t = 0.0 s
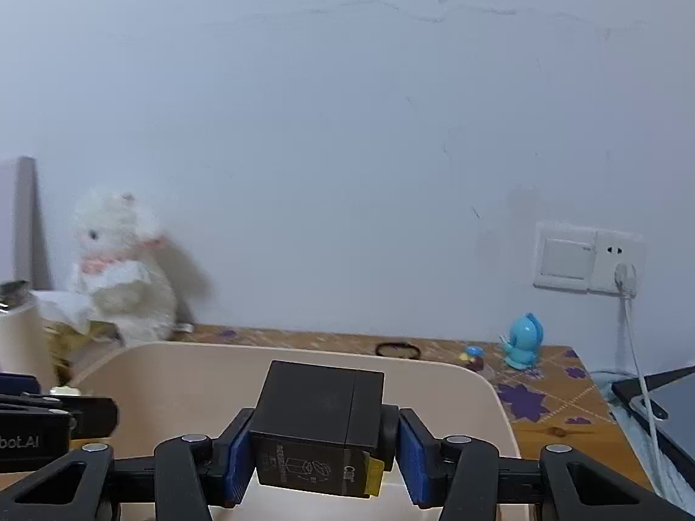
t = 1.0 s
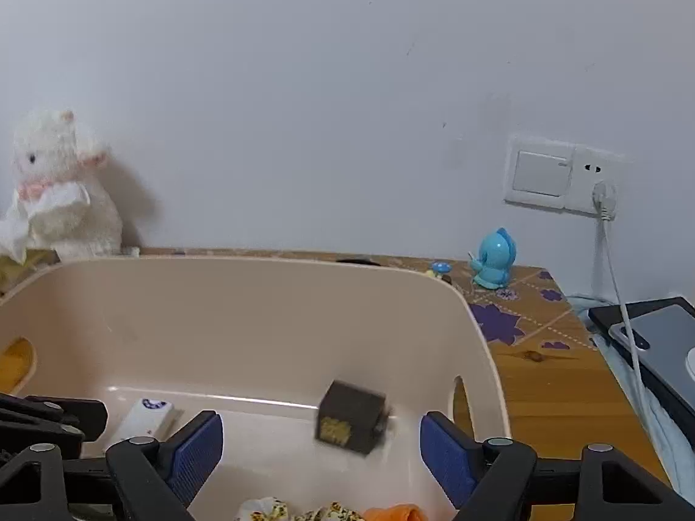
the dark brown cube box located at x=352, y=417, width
Something like 51 mm.
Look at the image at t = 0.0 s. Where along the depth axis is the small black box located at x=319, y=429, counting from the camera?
I'd say 122 mm.
